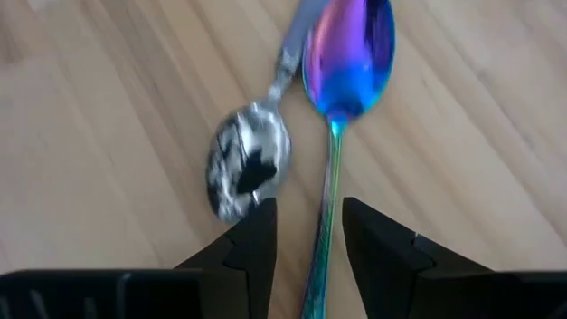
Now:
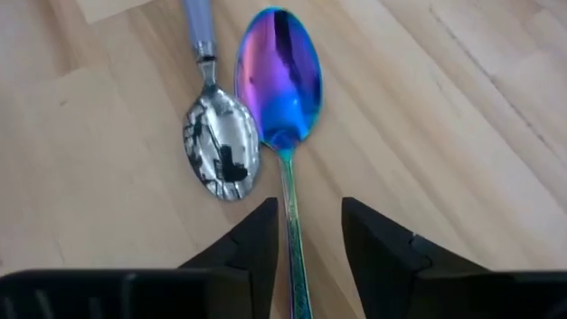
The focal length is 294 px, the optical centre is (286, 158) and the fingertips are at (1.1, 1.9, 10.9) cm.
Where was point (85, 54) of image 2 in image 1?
[30, 46]
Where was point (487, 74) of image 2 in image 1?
[474, 67]
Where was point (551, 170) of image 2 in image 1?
[532, 172]
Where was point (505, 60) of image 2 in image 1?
[494, 51]
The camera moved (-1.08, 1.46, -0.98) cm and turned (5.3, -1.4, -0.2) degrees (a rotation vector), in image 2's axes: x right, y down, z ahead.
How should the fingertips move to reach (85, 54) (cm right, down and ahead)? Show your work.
In image 1: (30, 46)
Lens distortion: small
With the camera's turn undone = (30, 46) rotated by (-5.3, 1.4, 0.2) degrees = (50, 77)
Disparity in x = 50 − 85 = -35 px
Pixels from centre = 50 − 286 = -236 px
Depth = (focal length × move right − pixels from centre × move ahead) ÷ disparity = (294 × (-1.08) − (-236) × (-0.98)) ÷ (-35) = (-317.52 − 231.28) ÷ (-35) = -548.8 ÷ (-35) = 15.7 cm
Right of the camera ≈ -10.9 cm
Down from the camera ≈ -5.6 cm
Offset = (right, down, depth) − fingertips = (-10.9, -5.6, 15.7) − (1.1, 1.9, 10.9) = (-12.0, -7.5, 4.8) cm
Would the fingertips close on that exact spot? no
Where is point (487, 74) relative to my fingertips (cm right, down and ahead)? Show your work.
In image 1: (474, 67)
Lens distortion: small
With the camera's turn undone = (474, 67) rotated by (-5.3, 1.4, 0.2) degrees = (480, 96)
Disparity in y = 96 − 74 = 22 px
Pixels from centre = 96 − 158 = -62 px
Depth = (focal length × move down − pixels from centre × move ahead) ÷ disparity = (294 × 1.46 − (-62) × (-0.98)) ÷ 22 = (429.24 − 60.76) ÷ 22 = 368.48 ÷ 22 = 16.7 cm
Right of the camera ≈ 11.6 cm
Down from the camera ≈ -4.8 cm
Offset = (right, down, depth) − fingertips = (11.6, -4.8, 16.7) − (1.1, 1.9, 10.9) = (10.5, -6.7, 5.8) cm
Would the fingertips close on that exact spot? no
